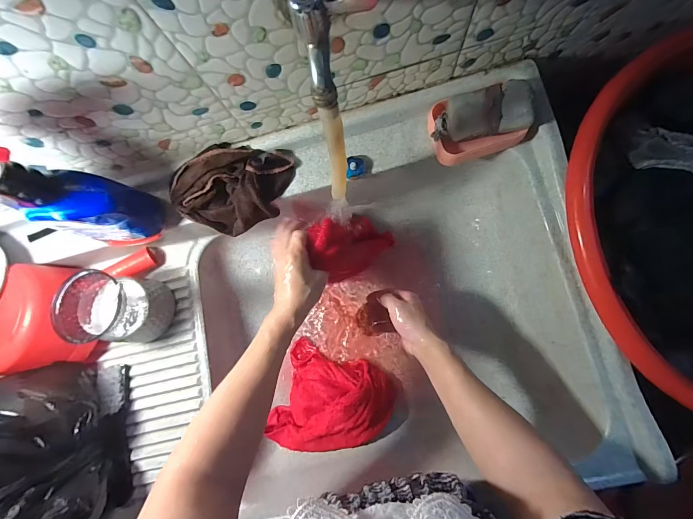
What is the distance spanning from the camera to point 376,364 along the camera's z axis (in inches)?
25.28

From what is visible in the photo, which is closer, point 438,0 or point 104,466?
point 438,0

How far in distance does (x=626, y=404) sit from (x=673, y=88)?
0.457 m

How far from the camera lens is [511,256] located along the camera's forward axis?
0.569m

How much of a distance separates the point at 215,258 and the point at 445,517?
1.732 feet

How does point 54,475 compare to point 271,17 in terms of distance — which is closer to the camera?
point 271,17

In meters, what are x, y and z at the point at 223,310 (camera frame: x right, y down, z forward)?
(-0.233, 0.097, 0.611)

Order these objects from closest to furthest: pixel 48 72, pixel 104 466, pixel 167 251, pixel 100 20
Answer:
1. pixel 100 20
2. pixel 48 72
3. pixel 104 466
4. pixel 167 251

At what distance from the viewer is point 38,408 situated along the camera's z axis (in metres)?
0.418

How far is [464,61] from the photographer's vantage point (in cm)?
42.9

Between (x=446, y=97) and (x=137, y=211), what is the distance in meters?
0.463

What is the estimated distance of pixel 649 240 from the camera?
393 mm

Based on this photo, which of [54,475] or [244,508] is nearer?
[54,475]

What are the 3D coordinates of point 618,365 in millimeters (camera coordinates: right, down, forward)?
(339, 132, 405)

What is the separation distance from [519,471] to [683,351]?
0.277 meters

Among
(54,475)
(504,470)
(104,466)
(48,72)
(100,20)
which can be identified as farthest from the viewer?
(104,466)

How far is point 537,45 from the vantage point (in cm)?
43.1

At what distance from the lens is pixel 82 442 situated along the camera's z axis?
471mm

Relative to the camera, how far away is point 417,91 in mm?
466

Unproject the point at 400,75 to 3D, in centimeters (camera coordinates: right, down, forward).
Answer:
(7.1, -24.1, 42.5)

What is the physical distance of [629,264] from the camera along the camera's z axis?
0.415 m

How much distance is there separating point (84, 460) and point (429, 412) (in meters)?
0.529

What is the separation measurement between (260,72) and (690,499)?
0.984 meters
